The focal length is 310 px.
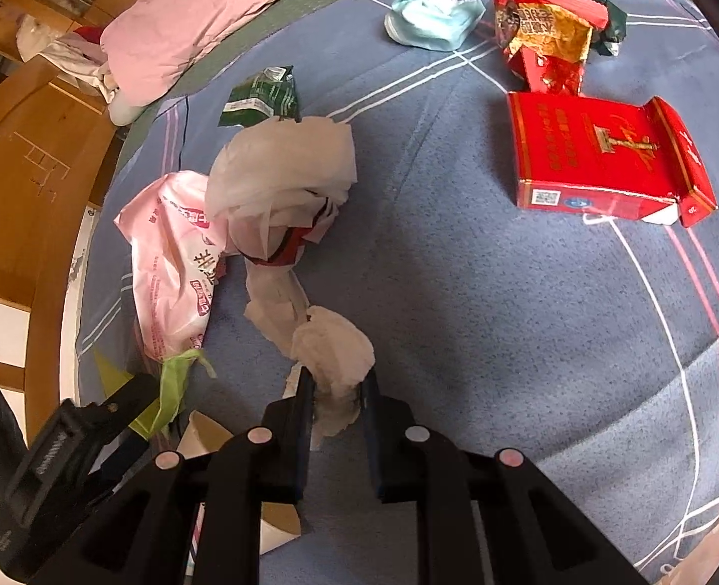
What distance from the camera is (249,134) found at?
4.73 inches

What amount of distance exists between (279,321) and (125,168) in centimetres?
49.2

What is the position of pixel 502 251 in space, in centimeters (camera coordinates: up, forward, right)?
(1.7, 12.2, 6.1)

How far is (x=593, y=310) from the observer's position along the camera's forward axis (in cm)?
9.8

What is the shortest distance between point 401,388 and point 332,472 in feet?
0.17

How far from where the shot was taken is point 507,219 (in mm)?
124

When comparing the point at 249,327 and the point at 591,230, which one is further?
the point at 249,327

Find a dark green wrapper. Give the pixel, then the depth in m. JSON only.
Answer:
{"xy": [263, 97], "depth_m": 0.183}

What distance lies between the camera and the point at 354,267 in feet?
0.50

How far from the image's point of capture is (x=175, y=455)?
0.06 meters

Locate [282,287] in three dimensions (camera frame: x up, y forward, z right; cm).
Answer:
(0.3, 14.9, -3.8)

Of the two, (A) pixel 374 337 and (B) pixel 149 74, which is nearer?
(A) pixel 374 337

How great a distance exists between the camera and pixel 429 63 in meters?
0.17

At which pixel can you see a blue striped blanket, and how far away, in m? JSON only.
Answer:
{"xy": [519, 323], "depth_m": 0.111}

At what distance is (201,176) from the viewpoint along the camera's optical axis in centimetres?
14.3

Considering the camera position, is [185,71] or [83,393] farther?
[185,71]

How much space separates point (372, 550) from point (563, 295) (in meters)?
0.14

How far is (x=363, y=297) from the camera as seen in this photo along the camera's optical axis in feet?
0.48

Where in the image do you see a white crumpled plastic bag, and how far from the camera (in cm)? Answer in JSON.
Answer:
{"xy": [284, 172], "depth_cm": 11.7}

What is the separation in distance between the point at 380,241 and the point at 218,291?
0.12 m
